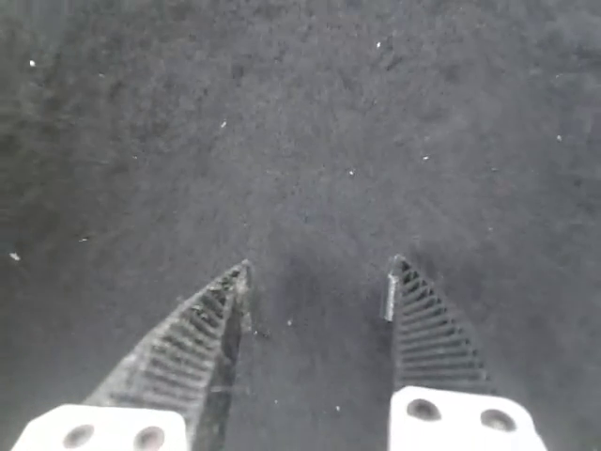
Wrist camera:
From the camera, how far is point (23, 117) in cm? Digits only. 13.0
what is distance of point (206, 313) to the camera
Answer in cm. Digits only. 10.3
What's the range from the camera to point (176, 212) in cm? Digits only. 13.5
What distance separates point (146, 204) from the camera in cm? Digits only. 13.4
What's the depth to point (532, 414) in cm? Digits only. 14.3
Please tell me the depth of point (144, 20) as seen from the camera. Answer in cm. Digits only. 12.9
Can you tell how far point (260, 150) is from the camera in cm? Digits only. 13.4
